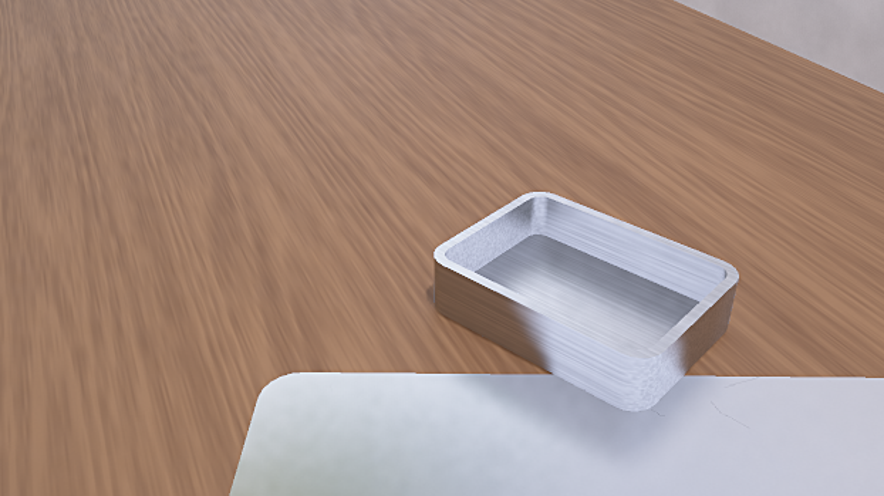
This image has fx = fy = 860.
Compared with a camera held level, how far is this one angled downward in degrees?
33
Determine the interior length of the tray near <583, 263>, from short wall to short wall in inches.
3
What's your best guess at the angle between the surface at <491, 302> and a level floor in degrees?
90
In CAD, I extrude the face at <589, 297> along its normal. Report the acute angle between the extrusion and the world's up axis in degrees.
0
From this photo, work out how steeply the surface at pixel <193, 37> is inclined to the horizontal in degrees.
0
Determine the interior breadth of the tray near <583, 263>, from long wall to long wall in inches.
2
